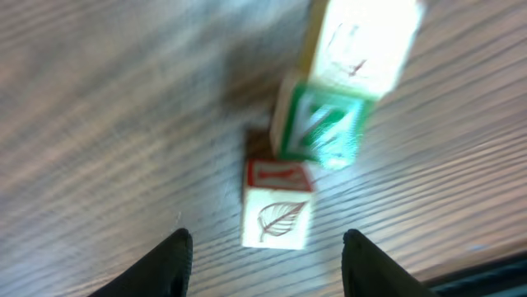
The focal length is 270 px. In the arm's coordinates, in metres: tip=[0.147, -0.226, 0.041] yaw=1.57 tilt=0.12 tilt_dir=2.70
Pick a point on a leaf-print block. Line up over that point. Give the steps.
Leaf-print block: pixel (278, 195)
Going straight down, the gripper lands at: (259, 213)
Offset right in the picture ≈ 0.008 m
Offset up in the picture ≈ 0.009 m
Picture right, in the arm's axes = (cos(yaw), sin(yaw)) = (cos(1.57), sin(1.57)) = (0.001, 1.000)
Picture up, in the arm's axes = (-sin(yaw), cos(yaw)) = (-1.000, 0.001)
Move = offset right * picture right + offset up * picture up = 0.008 * (0.001, 1.000) + 0.009 * (-1.000, 0.001) = (-0.009, 0.008) m
Target = tip + move = (0.147, -0.226) + (-0.009, 0.008) = (0.138, -0.218) m
Length of the move = sqrt((-0.009)^2 + 0.008^2) = 0.012 m
Lined up before the move (within 0.02 m)? 0.012 < 0.02, so yes
